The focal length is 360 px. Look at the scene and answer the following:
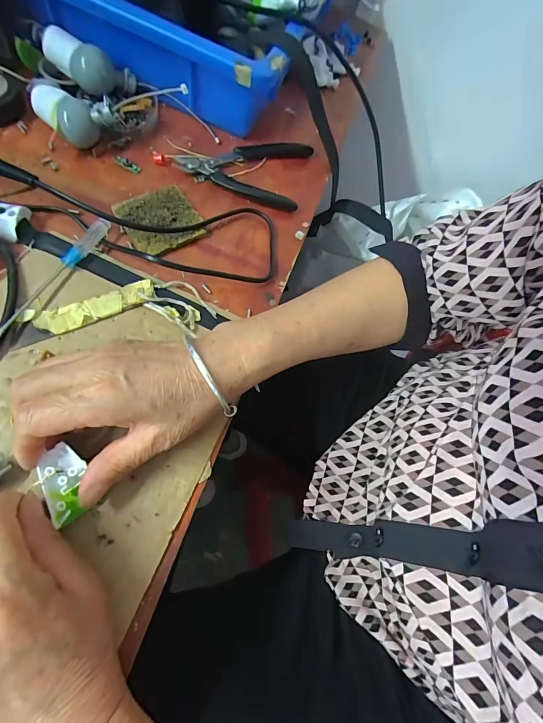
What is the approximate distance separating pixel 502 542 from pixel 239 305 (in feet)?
0.774

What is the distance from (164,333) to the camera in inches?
11.01

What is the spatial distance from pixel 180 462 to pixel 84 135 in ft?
0.991

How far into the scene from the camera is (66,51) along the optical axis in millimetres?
326

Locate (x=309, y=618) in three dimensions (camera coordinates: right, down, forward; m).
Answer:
(0.039, 0.268, 0.370)

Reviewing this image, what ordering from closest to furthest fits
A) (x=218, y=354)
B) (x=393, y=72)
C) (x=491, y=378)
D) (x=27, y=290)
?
(x=491, y=378) → (x=218, y=354) → (x=27, y=290) → (x=393, y=72)

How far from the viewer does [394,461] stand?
0.279 m

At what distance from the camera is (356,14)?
554 millimetres

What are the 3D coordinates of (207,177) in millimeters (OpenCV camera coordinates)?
(-63, -180, 348)

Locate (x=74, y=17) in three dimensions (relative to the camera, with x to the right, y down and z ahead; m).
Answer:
(-0.178, -0.312, 0.323)

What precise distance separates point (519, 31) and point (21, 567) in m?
1.151

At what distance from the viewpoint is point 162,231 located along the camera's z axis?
0.301m

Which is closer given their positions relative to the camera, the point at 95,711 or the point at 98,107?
the point at 95,711

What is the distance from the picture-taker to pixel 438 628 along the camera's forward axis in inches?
8.13

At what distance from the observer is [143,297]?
0.277 metres

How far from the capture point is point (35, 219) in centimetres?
30.1

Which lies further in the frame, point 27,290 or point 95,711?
point 27,290

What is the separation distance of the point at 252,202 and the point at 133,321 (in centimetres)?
17.1

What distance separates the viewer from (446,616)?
208 millimetres

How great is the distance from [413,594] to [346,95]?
21.91 inches

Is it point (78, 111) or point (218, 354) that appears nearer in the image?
point (218, 354)

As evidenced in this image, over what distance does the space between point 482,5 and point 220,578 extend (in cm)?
129.0

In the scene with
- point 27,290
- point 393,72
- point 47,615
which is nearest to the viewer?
point 47,615
